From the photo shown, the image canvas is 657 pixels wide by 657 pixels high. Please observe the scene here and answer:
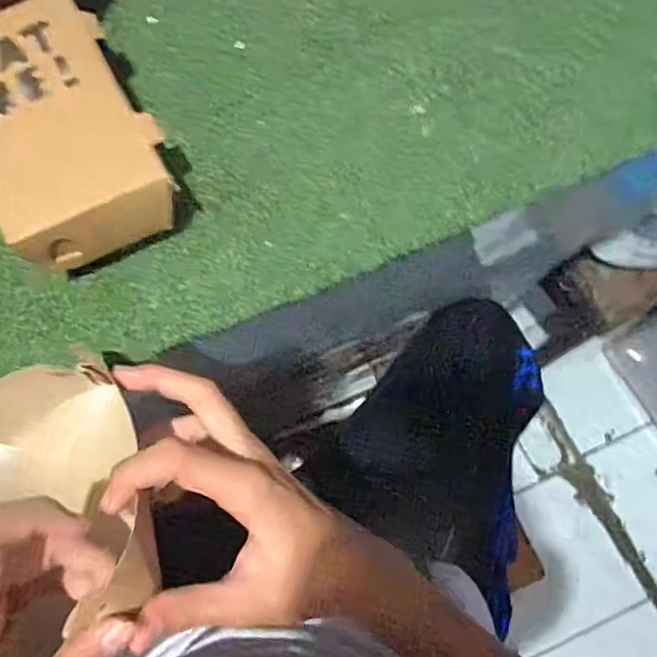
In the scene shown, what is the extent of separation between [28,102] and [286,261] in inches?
6.73

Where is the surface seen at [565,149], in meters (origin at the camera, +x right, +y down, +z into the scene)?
(0.145, -0.111, 0.396)

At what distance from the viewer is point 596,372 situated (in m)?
1.402

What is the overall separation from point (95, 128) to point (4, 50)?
0.082 meters

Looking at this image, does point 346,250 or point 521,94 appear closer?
point 346,250

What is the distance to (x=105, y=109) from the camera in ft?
1.063

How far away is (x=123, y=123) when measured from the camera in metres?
0.321

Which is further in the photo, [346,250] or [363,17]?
[363,17]

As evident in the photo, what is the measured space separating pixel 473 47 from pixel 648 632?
136.1cm

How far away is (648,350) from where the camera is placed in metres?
1.378

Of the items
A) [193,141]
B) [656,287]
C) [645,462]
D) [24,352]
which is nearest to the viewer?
[24,352]

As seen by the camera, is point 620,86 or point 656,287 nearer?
point 620,86

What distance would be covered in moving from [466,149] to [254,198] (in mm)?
139

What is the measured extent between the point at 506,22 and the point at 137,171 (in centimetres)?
27.2

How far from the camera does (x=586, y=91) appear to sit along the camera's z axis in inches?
16.12

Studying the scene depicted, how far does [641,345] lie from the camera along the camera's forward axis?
137.9 cm

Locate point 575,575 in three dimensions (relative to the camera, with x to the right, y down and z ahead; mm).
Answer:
(533, 543, 1330)

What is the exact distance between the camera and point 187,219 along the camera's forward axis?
0.370 metres

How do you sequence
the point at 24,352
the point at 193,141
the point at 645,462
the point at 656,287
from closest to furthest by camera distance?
the point at 24,352
the point at 193,141
the point at 656,287
the point at 645,462

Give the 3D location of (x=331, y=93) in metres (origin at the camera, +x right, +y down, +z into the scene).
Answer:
(0.000, -0.154, 0.402)

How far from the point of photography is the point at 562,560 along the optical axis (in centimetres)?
134.4

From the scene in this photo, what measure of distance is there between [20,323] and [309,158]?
8.20 inches

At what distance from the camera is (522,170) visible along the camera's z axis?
393mm
